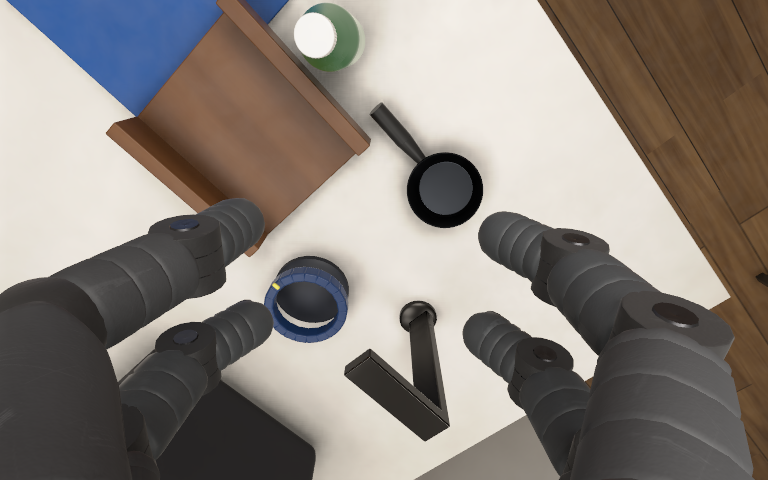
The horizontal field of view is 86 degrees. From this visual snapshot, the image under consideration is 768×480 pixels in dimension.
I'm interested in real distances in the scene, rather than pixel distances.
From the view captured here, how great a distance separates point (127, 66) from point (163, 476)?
1.721ft

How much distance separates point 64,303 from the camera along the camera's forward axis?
0.072 m

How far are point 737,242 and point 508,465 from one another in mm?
1159

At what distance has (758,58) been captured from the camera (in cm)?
123.4

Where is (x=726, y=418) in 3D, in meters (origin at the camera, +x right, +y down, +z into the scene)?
(0.045, 0.023, 0.054)

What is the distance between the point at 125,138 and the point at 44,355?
51.8cm

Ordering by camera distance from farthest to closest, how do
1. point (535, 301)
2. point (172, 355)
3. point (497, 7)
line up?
point (535, 301), point (497, 7), point (172, 355)

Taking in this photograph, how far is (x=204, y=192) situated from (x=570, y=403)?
51.9 centimetres

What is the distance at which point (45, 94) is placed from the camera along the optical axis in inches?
20.92

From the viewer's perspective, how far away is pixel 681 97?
128.2 centimetres

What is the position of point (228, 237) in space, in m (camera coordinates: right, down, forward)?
(-0.041, -0.001, 0.108)

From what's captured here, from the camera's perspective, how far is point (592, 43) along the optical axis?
4.005ft

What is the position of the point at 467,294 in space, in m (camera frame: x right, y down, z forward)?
(0.131, 0.086, 0.652)

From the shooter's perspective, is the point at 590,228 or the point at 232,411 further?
the point at 232,411

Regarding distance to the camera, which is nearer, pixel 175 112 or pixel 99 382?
pixel 99 382

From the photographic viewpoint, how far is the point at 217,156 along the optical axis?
54.5 cm

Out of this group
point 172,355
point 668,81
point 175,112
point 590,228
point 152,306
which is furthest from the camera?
point 668,81

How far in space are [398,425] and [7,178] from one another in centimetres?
72.8

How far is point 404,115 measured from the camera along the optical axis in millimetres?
538

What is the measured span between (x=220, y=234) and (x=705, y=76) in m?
1.613

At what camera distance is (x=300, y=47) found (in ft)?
1.063

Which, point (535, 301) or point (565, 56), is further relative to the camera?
point (535, 301)

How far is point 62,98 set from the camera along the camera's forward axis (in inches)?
20.99
